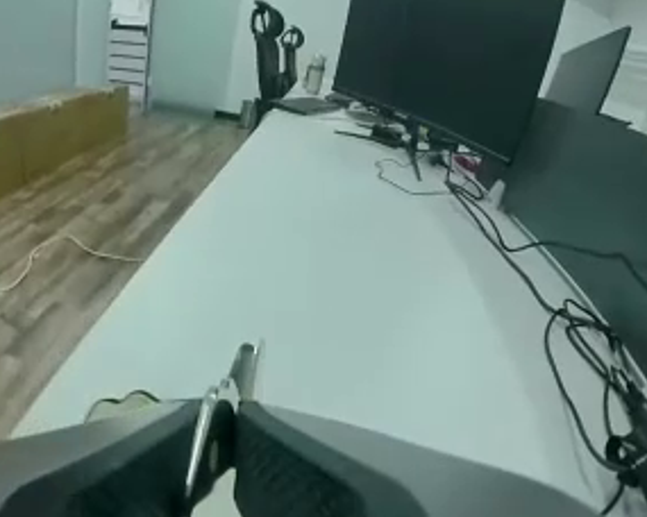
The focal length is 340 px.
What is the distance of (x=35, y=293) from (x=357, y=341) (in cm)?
136.6

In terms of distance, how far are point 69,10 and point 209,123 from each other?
2072 mm

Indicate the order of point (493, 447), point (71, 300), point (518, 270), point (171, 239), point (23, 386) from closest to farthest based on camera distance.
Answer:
point (493, 447) → point (171, 239) → point (518, 270) → point (23, 386) → point (71, 300)

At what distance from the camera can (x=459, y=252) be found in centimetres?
51.9

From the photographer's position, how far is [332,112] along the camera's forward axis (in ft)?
4.303

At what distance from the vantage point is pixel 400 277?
0.415 m

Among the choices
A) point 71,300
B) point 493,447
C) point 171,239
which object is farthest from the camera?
point 71,300

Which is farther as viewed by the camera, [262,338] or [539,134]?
[539,134]

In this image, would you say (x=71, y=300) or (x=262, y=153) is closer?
(x=262, y=153)

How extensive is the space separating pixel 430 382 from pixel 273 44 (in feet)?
5.260

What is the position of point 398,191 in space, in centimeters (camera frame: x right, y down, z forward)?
(14.7, -12.8, 67.6)

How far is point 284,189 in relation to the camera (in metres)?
0.536

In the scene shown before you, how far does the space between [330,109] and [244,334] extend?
4.120 feet

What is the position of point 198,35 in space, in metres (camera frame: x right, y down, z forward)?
(-1.279, -2.530, 3.226)

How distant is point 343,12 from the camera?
3204 millimetres

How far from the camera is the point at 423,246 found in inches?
19.85

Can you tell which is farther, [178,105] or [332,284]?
[178,105]

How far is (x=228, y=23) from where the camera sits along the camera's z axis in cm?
318.8

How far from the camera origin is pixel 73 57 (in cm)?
198.5

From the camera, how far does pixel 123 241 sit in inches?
59.66

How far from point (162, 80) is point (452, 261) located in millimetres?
4187

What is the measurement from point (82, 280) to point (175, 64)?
3.290 meters

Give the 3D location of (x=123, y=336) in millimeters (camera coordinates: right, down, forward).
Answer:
(-144, 61, 221)
